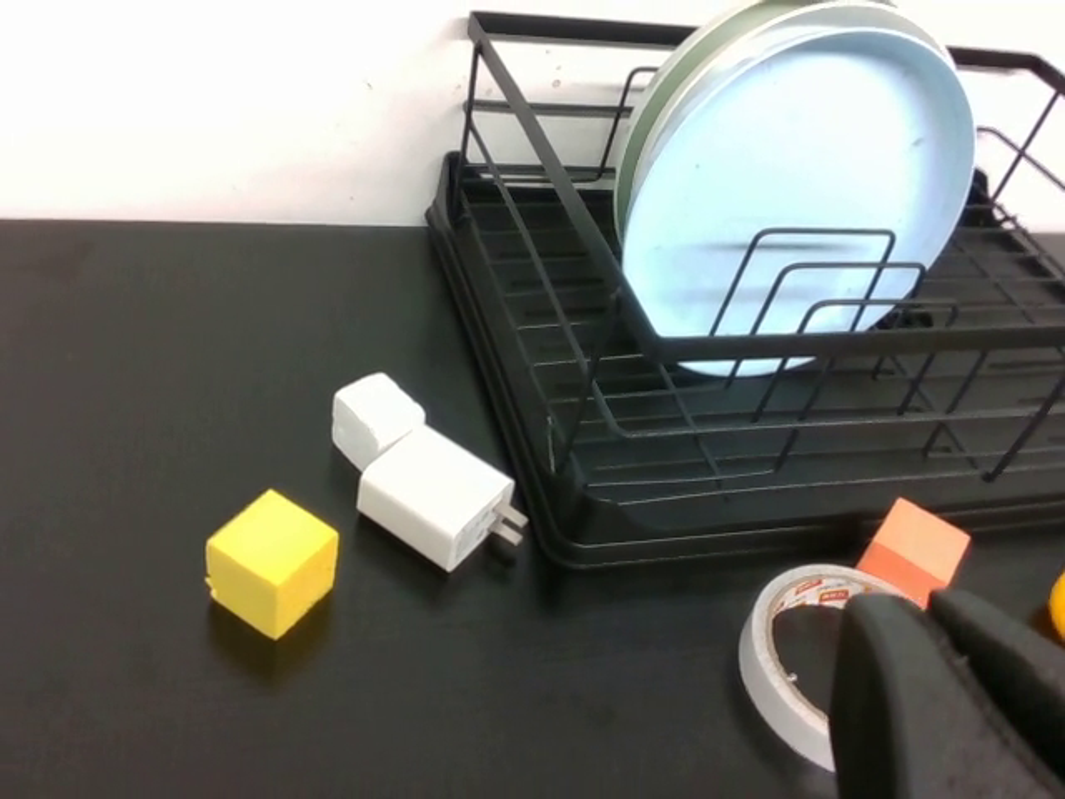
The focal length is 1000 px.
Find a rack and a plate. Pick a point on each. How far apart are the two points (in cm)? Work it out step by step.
Rack: pixel (644, 458), depth ≈ 52.8 cm
Plate: pixel (819, 125), depth ≈ 54.0 cm
Offset across the image ≈ 20.1 cm
Depth offset = 54.0 − 52.8 = 1.2 cm
Straight-line distance = √(offset across the image² + depth offset²) = √(20.1² + 1.2²) = 20.1 cm
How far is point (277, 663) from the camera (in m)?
0.408
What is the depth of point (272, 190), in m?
0.649
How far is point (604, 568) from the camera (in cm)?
47.7
